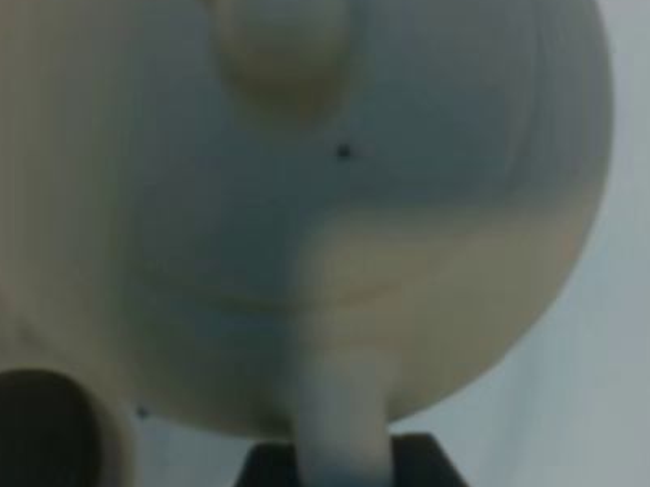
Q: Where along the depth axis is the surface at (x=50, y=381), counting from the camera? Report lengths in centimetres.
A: 19.8 cm
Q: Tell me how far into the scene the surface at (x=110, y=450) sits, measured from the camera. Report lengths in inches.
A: 8.4 in
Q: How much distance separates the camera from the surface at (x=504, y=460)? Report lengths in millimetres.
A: 358 mm
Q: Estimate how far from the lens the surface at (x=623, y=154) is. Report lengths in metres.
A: 0.382 m
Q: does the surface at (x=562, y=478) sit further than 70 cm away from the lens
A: nope
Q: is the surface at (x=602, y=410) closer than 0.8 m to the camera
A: yep
